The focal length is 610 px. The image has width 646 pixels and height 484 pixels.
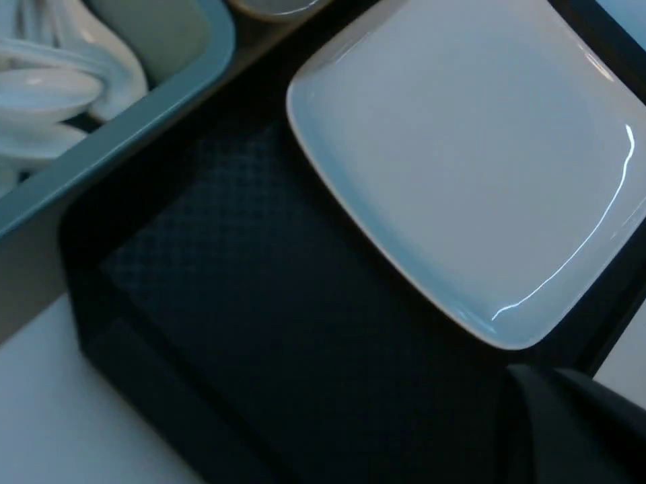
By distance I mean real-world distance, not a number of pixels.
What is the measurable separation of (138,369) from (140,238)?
0.077m

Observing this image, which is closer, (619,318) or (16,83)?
(16,83)

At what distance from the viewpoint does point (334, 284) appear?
372mm

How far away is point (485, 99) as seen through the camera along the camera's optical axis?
0.436 metres

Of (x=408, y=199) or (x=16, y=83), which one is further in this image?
(x=408, y=199)

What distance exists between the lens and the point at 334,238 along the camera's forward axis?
379 millimetres

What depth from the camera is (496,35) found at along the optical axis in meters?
0.452

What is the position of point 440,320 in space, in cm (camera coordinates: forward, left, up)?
(38.5, -7.4, -5.0)

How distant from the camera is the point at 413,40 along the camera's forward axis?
43.1 centimetres

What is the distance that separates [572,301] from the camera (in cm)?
40.8

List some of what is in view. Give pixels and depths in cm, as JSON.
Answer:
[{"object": "white plate", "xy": [476, 169], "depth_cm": 42.0}, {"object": "black tray", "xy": [260, 323], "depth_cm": 35.4}]

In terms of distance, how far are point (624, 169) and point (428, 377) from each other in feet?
0.730

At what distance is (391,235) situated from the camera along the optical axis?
0.390m

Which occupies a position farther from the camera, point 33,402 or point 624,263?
point 624,263

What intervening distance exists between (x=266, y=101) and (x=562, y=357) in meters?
0.255

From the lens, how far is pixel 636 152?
18.02 inches

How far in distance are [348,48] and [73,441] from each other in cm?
29.0

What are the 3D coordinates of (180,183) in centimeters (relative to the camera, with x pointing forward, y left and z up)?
(36.2, 8.5, 3.5)
